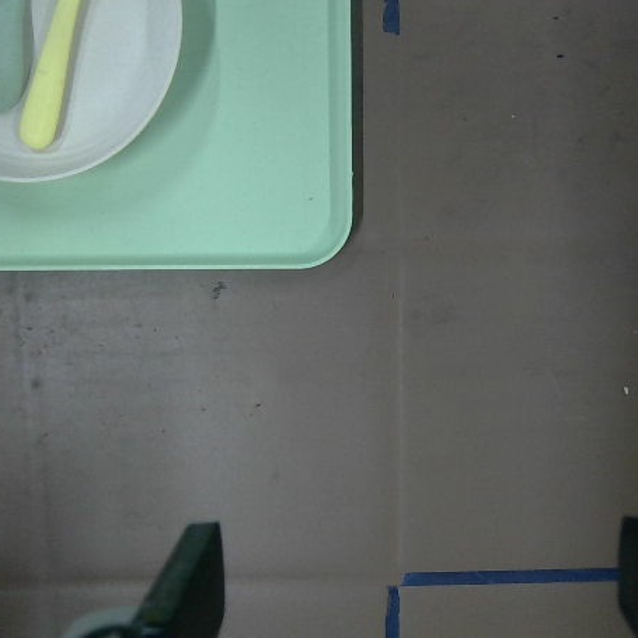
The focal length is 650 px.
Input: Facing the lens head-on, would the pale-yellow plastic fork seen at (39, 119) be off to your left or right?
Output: right
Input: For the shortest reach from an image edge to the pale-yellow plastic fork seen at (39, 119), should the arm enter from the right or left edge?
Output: left
